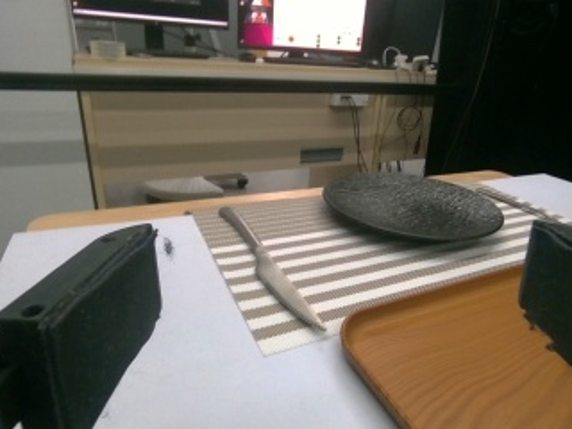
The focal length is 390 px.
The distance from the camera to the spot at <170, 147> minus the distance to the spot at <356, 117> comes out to -0.26 metres.
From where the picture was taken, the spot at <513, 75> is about 1.46 metres away.
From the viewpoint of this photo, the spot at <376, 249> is 0.38 metres away.
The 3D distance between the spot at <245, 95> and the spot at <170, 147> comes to 0.34 metres.
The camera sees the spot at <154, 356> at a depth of 0.24 metres.
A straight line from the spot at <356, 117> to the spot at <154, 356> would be 1.59 metres long.
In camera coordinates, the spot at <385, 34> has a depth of 2.00 metres.
